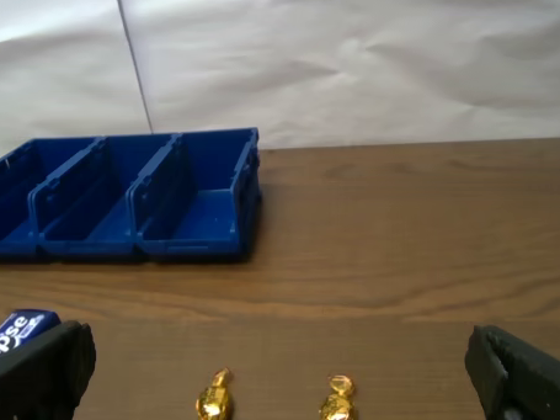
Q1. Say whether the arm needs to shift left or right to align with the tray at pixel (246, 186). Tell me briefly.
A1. Going by the photo, left.

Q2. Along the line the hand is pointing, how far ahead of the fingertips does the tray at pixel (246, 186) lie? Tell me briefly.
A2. Still 11.4in.

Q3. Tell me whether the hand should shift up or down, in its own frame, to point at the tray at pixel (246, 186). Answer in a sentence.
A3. Go down.

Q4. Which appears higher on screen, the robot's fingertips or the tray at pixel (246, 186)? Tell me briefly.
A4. The tray at pixel (246, 186) is higher in the image.

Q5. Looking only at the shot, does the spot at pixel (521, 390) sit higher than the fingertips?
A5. No.

